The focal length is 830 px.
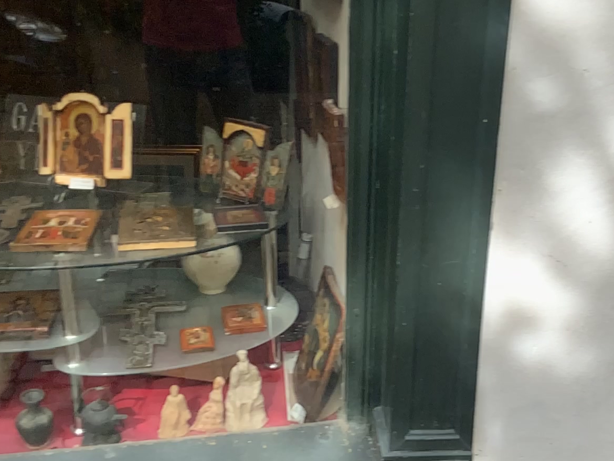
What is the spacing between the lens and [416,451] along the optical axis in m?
1.52

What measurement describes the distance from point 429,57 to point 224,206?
660mm

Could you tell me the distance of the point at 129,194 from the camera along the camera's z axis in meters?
1.76

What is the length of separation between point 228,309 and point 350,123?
592mm

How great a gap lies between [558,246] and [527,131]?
22cm

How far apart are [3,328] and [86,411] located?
258 millimetres

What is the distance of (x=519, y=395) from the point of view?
152cm

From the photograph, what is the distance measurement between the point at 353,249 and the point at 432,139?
38 cm

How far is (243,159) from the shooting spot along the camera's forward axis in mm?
1838

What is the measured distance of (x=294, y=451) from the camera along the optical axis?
1.63m

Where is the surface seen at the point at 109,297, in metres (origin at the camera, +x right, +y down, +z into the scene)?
(-0.43, 0.15, 1.87)

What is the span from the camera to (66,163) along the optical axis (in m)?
1.85

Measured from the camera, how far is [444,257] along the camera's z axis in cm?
140

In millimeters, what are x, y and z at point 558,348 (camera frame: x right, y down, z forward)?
(457, 214, 1496)

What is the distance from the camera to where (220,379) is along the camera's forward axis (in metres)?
1.89

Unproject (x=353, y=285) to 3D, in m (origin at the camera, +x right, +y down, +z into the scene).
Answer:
(0.09, 0.11, 1.65)

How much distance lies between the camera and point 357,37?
1457 mm
